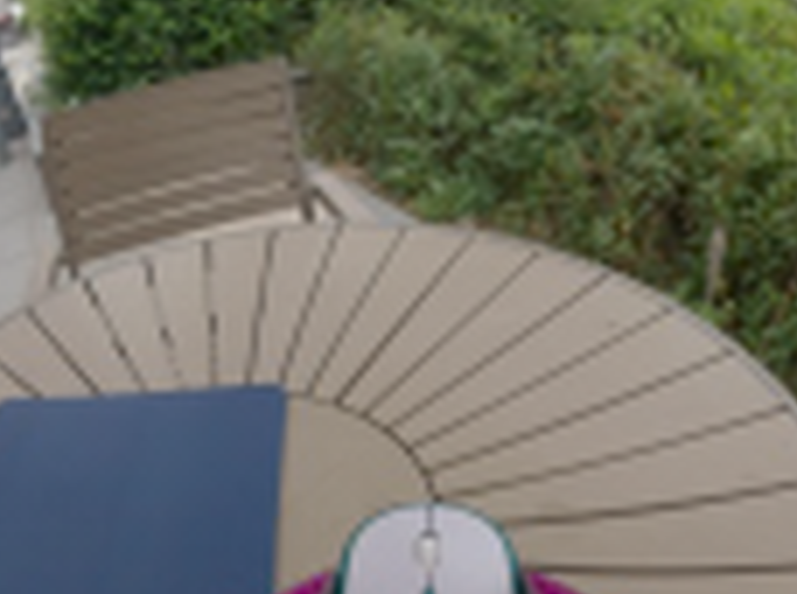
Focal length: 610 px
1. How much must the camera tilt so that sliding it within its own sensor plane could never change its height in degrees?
About 58 deg
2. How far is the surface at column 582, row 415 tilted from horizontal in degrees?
About 0 deg
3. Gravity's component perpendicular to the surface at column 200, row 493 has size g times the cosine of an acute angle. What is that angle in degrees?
About 0 deg
